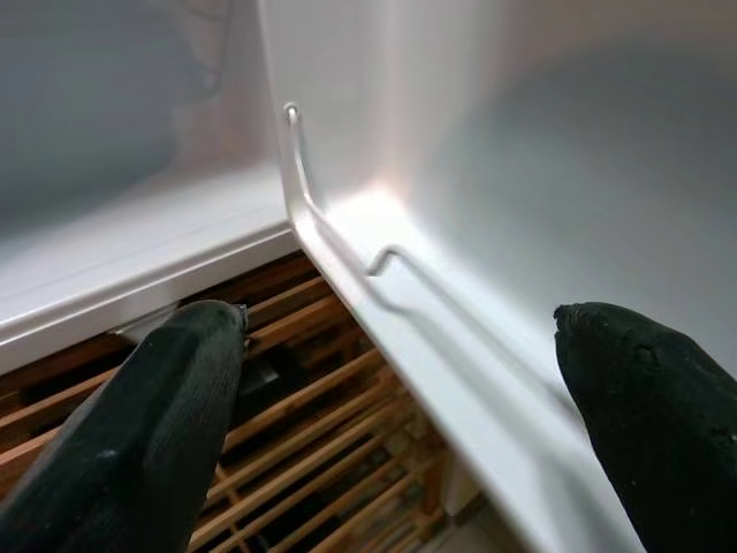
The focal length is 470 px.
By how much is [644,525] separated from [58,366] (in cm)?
35.4

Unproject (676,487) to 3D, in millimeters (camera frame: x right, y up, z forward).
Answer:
(44, -31, 65)

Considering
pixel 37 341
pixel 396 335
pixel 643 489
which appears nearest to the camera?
pixel 643 489

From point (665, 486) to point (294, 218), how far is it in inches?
9.31

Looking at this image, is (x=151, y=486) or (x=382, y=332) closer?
(x=151, y=486)

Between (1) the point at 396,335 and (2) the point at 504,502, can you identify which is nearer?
(2) the point at 504,502

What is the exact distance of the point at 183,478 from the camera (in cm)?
6.9

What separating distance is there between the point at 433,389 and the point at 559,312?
0.297 ft

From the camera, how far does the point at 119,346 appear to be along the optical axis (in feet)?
1.071

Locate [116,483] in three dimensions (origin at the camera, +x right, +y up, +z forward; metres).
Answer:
(-0.029, -0.025, 0.055)

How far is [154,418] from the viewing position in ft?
0.200

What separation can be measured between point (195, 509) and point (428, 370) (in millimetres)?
126

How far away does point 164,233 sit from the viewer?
14.65 inches

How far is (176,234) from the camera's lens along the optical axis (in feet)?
1.208

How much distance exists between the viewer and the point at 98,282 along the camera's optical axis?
1.068ft

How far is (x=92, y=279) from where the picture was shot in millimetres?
330

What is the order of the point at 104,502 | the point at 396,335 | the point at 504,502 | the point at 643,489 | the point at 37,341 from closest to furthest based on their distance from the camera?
the point at 104,502 < the point at 643,489 < the point at 504,502 < the point at 396,335 < the point at 37,341

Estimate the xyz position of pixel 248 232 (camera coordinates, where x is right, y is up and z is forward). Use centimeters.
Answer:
(-9.1, 2.9, 35.7)

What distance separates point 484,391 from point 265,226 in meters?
0.236

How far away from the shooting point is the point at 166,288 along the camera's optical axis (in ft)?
1.090

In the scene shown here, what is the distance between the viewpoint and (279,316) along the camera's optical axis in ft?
1.270

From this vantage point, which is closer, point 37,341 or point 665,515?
point 665,515

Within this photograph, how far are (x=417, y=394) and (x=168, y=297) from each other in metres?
0.223
